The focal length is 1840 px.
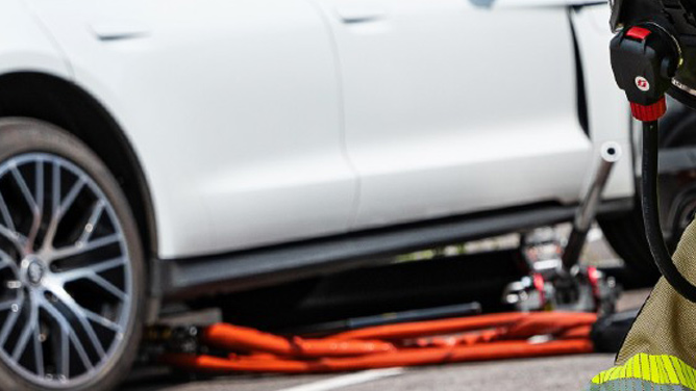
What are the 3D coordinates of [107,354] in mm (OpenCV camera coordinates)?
(-774, 514, 5985)

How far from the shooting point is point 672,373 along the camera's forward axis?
2148 mm

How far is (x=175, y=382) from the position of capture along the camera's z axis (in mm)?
6773

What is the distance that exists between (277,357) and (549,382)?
1306 millimetres

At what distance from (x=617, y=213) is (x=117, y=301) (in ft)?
7.24

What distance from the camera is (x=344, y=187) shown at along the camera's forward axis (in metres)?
6.47

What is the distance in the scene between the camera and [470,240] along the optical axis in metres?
6.96

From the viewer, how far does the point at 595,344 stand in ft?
20.0

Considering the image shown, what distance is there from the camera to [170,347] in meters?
6.69

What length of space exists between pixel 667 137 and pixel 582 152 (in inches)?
53.3

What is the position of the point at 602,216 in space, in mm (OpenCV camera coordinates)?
(1018, 84, 7318)

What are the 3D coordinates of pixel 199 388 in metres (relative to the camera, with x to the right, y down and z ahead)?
(-0.52, 0.68, 6.51)

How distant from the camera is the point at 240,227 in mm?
6274

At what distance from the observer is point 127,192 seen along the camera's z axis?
6220 millimetres

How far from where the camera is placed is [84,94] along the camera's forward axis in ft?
19.7
